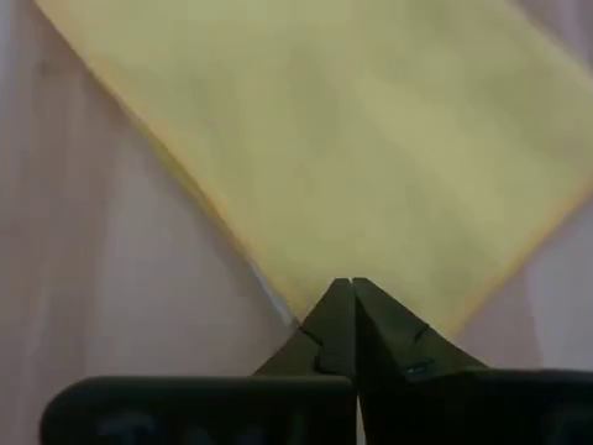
At what distance from the camera does point x=155, y=171 appear? Report lengths in centimeters. No need to be exact. Return JSON.
=> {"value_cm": 14}
How long would a straight line from point x=155, y=171 to point x=127, y=326 be? Report lengths in centimeters. No need to be exact. Return JSON.
=> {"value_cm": 5}
Find which of point x=330, y=115 and point x=587, y=399 lies farther from the camera. Return JSON.
=> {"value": "point x=330, y=115"}
